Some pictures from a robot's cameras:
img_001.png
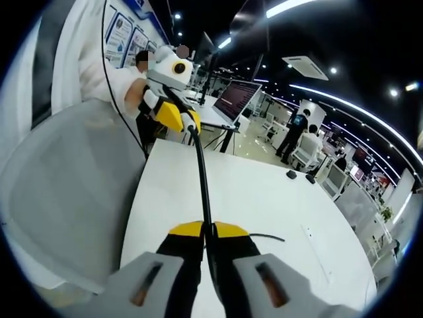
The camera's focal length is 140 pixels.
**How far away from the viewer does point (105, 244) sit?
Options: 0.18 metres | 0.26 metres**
0.18 metres

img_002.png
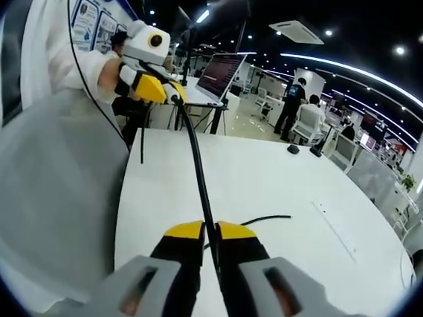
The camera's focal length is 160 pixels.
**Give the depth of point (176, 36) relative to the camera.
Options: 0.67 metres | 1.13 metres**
1.13 metres

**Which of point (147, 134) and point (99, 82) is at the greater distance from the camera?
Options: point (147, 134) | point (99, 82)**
point (147, 134)

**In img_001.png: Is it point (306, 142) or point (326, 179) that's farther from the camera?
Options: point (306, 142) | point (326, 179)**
point (306, 142)

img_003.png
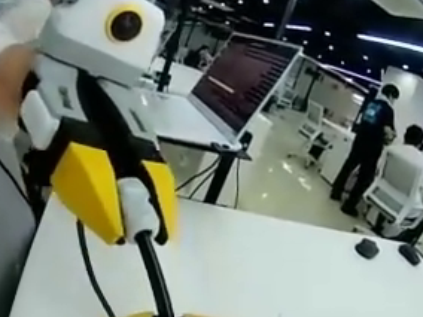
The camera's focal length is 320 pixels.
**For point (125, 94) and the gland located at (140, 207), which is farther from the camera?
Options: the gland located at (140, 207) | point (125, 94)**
point (125, 94)

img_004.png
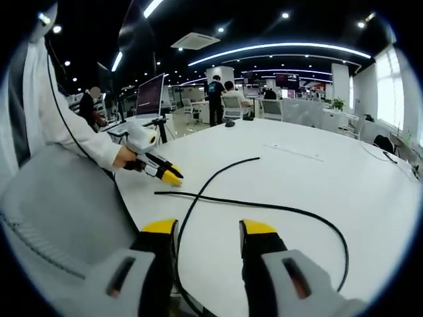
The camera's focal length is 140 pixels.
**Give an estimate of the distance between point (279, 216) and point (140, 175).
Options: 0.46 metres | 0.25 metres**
0.46 metres

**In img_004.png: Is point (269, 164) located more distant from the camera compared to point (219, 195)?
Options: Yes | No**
Yes

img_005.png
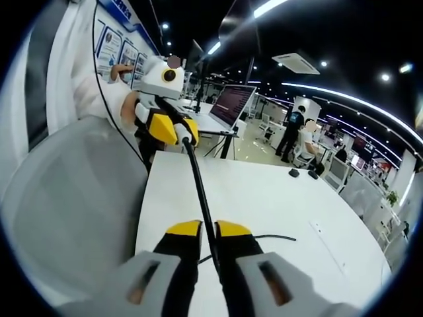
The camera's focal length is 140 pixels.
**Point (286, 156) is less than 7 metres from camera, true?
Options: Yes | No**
Yes

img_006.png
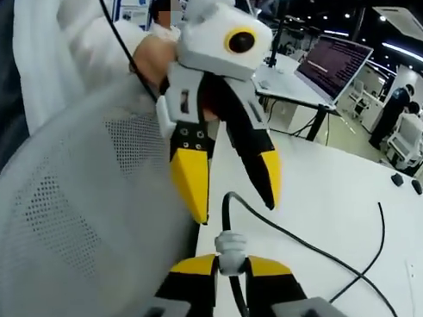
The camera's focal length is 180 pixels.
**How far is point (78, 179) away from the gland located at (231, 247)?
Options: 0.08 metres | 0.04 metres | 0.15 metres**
0.15 metres

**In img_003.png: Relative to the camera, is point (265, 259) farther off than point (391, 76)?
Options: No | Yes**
No

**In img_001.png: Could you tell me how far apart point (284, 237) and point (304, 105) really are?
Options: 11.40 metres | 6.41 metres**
6.41 metres

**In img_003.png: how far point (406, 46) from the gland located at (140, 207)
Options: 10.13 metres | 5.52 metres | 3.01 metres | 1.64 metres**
5.52 metres

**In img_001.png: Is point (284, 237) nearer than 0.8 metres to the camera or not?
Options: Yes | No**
Yes

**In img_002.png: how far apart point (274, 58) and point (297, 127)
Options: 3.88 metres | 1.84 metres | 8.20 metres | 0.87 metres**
3.88 metres

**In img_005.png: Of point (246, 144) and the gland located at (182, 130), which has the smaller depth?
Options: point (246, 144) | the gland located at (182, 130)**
the gland located at (182, 130)

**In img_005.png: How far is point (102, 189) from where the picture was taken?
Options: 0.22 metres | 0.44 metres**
0.22 metres

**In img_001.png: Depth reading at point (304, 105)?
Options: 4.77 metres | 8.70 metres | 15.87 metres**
4.77 metres

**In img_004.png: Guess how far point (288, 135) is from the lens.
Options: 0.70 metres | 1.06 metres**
0.70 metres

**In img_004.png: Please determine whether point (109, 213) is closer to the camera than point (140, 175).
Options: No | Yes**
Yes

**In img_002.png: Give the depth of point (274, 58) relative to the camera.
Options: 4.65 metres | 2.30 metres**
4.65 metres

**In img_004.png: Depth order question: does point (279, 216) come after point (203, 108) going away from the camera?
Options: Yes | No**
No

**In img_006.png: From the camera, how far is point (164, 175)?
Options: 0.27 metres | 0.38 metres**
0.27 metres

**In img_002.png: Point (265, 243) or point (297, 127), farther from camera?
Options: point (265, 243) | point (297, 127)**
point (297, 127)

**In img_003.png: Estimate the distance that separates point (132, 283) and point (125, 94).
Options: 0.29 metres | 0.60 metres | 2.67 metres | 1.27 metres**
0.29 metres

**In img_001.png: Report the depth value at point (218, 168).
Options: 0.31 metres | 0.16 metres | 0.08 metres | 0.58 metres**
0.58 metres

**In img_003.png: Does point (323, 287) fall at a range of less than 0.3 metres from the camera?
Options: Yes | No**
No

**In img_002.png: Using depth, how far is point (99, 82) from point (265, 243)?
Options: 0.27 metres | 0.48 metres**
0.48 metres

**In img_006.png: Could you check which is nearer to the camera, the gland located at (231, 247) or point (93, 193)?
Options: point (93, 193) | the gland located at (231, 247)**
the gland located at (231, 247)

